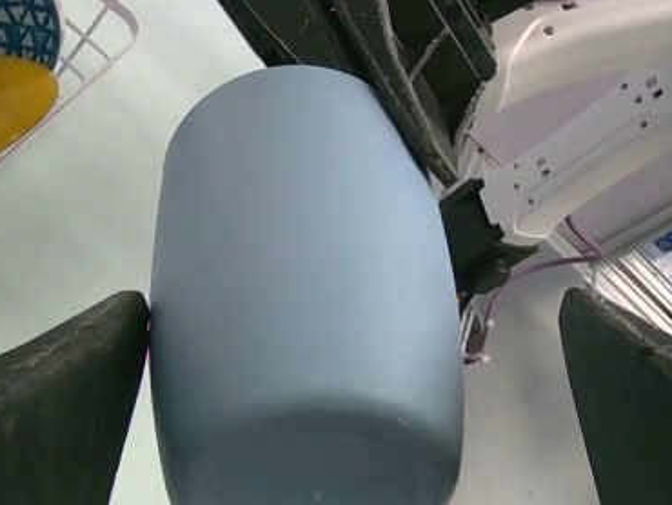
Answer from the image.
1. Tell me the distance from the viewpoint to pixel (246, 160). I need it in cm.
15.9 centimeters.
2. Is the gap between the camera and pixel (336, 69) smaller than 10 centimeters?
No.
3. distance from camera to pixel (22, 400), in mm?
99 millimeters.
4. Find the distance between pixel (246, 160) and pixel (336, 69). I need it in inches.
2.4 inches.
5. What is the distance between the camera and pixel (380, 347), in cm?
12.8 centimeters.
